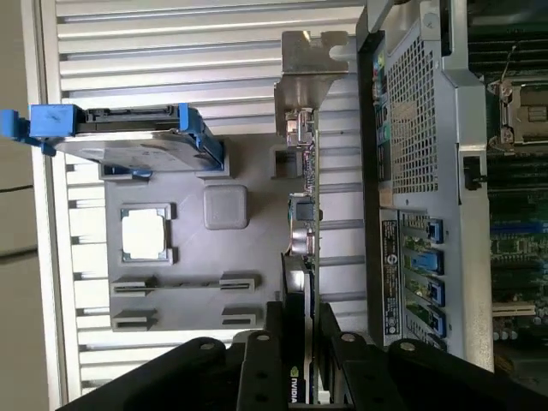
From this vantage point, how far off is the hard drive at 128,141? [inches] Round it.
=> 9 in
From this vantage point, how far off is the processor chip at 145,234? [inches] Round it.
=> 14 in
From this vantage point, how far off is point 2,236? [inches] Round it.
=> 42 in
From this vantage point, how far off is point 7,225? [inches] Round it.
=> 42 in
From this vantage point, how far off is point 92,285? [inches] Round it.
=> 14 in
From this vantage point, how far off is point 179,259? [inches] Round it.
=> 14 in
